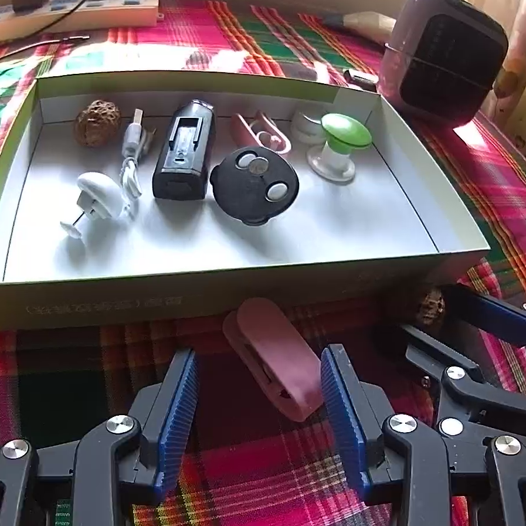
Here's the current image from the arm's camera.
From the camera's view, relative to the pink clip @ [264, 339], the power strip is on the left.
the power strip is the destination; in depth from the camera, the pink clip goes farther
Toward the pink clip, the power strip must move in the image in this vertical direction: down.
